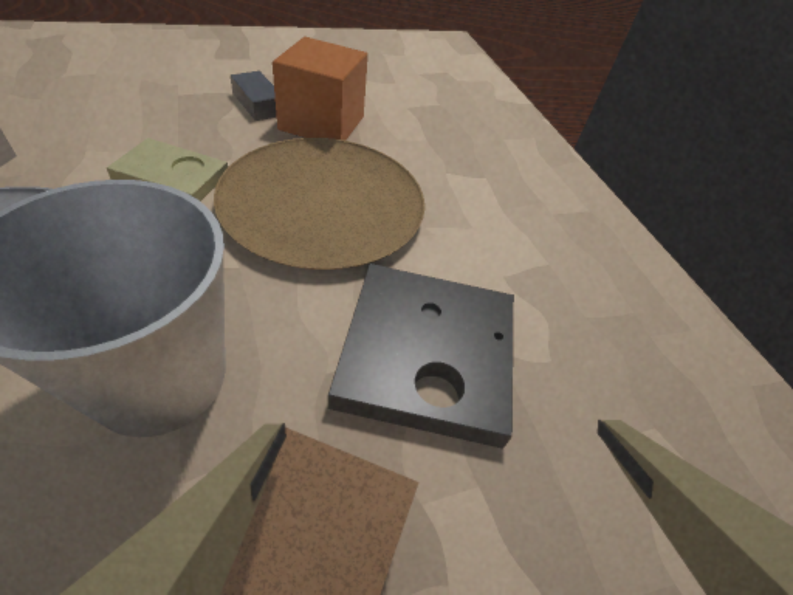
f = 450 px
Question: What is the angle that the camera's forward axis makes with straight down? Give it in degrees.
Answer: 41°

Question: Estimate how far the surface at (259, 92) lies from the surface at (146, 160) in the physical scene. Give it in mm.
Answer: 118 millimeters

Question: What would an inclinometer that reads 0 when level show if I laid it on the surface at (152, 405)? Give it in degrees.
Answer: 81°

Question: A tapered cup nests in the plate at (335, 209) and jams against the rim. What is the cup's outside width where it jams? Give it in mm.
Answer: 142 millimeters

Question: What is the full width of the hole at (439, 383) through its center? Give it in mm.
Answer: 26 millimeters

